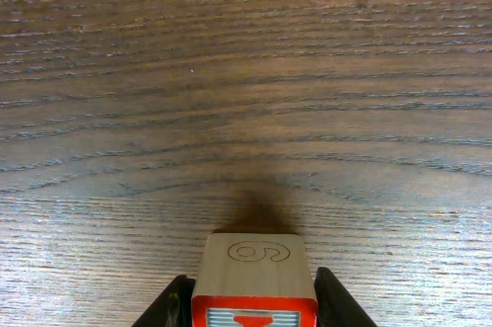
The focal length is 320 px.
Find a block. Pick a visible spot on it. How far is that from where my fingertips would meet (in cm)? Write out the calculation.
Where the fingertips would meet: at (240, 291), depth ≈ 9.5 cm
Block: at (253, 302), depth ≈ 7.2 cm
Forward = object depth - fingertip depth = 7.2 - 9.5 = -2.3 cm
Right of the fingertips ≈ 0.3 cm
Down from the fingertips ≈ -0.6 cm
Straight-line distance = √(forward² + right² + down²) = √((-2.3)² + 0.3² + (-0.6)²) = 2.4 cm
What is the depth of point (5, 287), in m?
0.116
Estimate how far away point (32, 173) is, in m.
0.101
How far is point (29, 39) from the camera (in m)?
0.088
